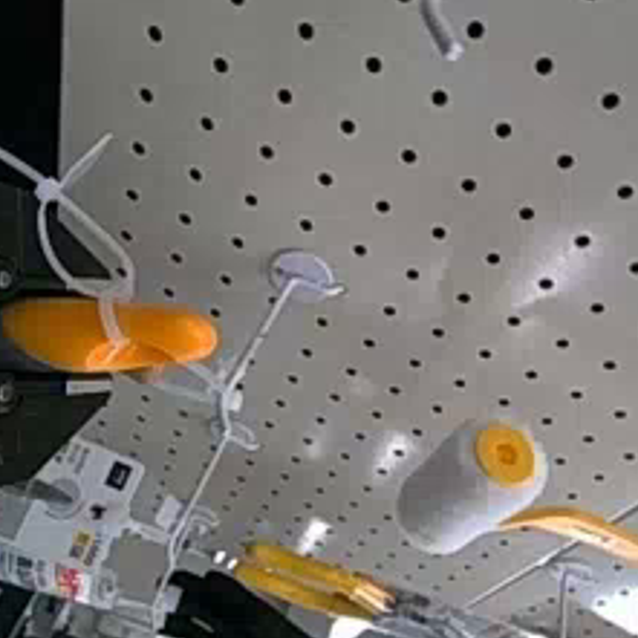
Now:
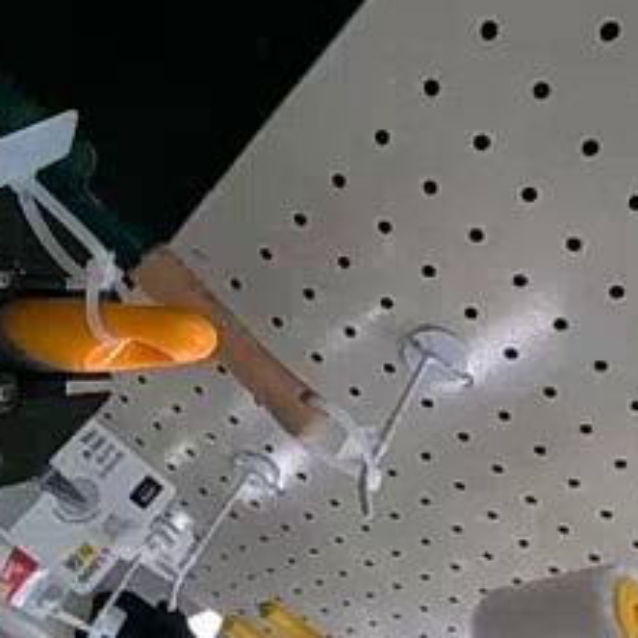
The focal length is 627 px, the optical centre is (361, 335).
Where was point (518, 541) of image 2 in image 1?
hidden
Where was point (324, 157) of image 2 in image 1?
[116, 132]
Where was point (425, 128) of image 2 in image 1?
[172, 72]
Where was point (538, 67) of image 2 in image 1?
out of view
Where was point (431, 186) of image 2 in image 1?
[212, 122]
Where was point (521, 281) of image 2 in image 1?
[330, 179]
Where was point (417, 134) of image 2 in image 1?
[169, 80]
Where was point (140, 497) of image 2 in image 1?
[114, 482]
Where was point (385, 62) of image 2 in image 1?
[109, 27]
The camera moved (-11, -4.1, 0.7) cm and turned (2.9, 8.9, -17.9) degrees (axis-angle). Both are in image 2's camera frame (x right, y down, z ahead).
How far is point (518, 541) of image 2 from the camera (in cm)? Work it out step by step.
In image 1: hidden, so can't triangulate
Depth ≈ 38.3 cm
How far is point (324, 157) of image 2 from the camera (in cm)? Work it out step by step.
In image 1: (116, 132)
Lens distortion: small
Corrected for the turn = (116, 132) rotated by (-2.9, -8.9, 17.9) degrees = (79, 70)
Shift in x = 79 − 324 = -245 px
Pixels from centre = 79 − 361 = -282 px
Depth = (focal length × move right − pixels from centre × move ahead) / shift = (627 × (-11) − (-282) × 0.7) / (-245) = (-6897 − (-197.4)) / (-245) = -6699.6 / (-245) = 27.3 cm
